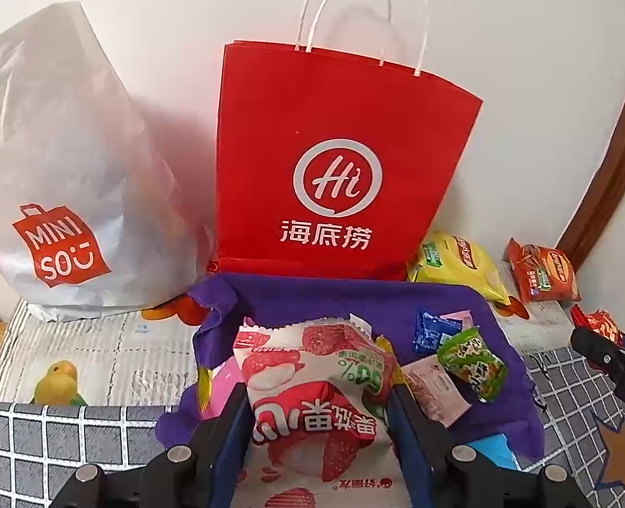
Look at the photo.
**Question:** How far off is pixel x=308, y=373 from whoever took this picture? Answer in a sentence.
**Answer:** In camera coordinates, pixel x=308, y=373 has a depth of 10.0 cm.

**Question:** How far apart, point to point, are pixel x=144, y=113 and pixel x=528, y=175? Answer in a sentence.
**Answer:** Taking depth into account, pixel x=144, y=113 and pixel x=528, y=175 are 58.8 cm apart.

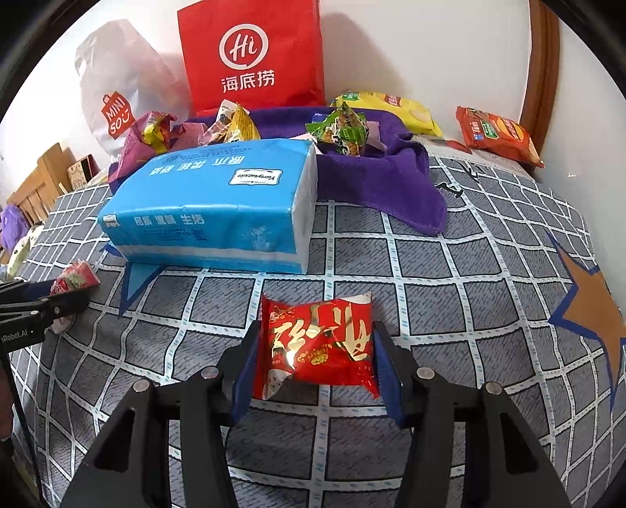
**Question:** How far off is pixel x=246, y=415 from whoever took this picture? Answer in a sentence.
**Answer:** In camera coordinates, pixel x=246, y=415 has a depth of 9.3 cm.

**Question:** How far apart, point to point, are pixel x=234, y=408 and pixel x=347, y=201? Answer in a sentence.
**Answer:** Taking depth into account, pixel x=234, y=408 and pixel x=347, y=201 are 17.3 cm apart.

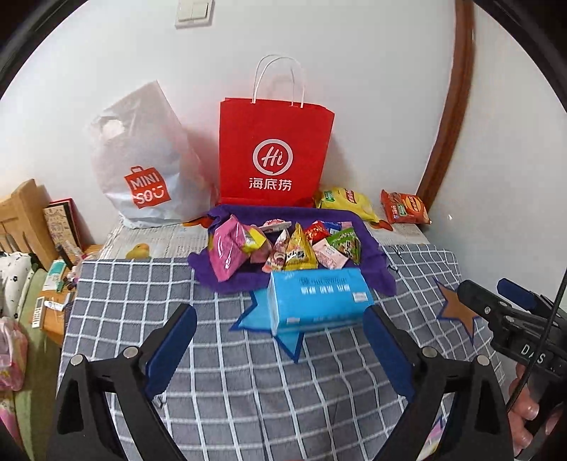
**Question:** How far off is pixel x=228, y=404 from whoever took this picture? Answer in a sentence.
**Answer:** In camera coordinates, pixel x=228, y=404 has a depth of 22.0 cm.

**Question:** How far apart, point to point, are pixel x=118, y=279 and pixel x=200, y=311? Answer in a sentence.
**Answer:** Taking depth into account, pixel x=118, y=279 and pixel x=200, y=311 are 18.0 cm apart.

